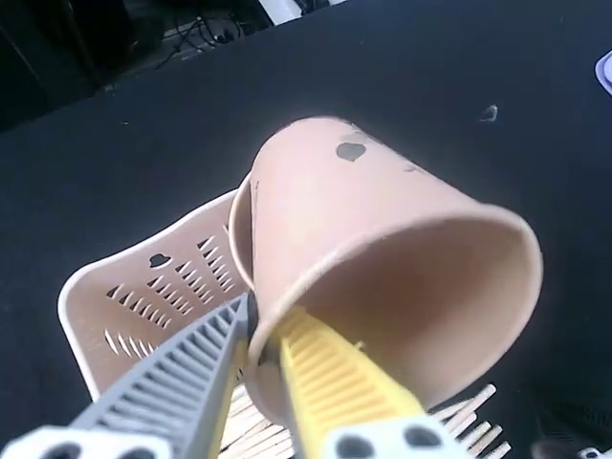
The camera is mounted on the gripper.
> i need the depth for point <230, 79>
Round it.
Approximately 40 cm.
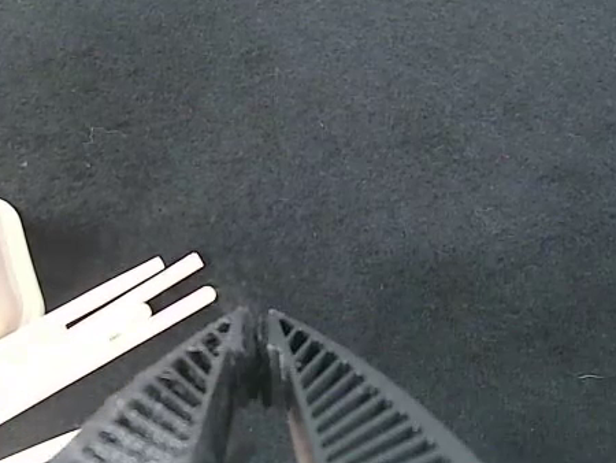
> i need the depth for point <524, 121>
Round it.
Approximately 21 cm.
